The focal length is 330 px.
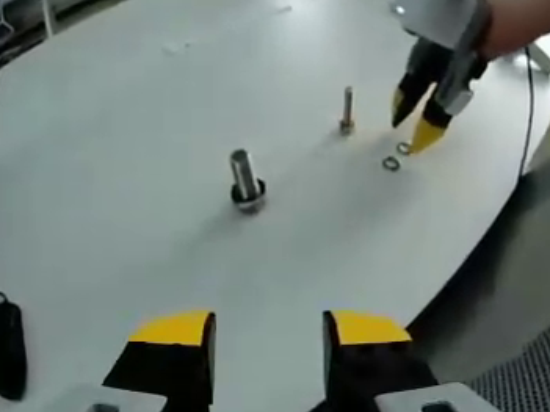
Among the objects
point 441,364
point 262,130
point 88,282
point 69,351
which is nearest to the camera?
point 441,364

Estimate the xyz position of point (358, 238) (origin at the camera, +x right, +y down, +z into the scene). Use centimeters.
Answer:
(7.7, 3.1, 30.1)

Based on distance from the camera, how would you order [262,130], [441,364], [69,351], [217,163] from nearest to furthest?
[441,364]
[69,351]
[217,163]
[262,130]

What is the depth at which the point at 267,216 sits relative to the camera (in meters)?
0.326

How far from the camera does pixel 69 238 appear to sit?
33.1cm

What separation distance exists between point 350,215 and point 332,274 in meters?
0.065

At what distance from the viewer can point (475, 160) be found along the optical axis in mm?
337

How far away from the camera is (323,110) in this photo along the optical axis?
412mm

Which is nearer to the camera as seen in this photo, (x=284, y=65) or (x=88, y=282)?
(x=88, y=282)

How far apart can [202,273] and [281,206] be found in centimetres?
10.1

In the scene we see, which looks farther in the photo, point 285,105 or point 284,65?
point 284,65

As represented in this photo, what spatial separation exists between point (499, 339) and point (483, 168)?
0.197 meters

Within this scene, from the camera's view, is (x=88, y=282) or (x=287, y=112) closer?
(x=88, y=282)

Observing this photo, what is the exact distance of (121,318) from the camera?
27.4cm

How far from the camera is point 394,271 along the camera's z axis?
278 mm

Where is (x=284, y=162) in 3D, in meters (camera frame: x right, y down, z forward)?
(0.011, -0.048, 0.365)

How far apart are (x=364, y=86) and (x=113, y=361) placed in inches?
17.61

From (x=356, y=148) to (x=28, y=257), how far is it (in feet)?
1.360

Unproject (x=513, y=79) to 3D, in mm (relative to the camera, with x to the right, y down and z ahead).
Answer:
(406, -198, 424)

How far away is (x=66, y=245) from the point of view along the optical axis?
326 millimetres

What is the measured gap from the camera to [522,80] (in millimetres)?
422

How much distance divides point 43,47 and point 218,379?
1.042m

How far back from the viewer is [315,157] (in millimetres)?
365
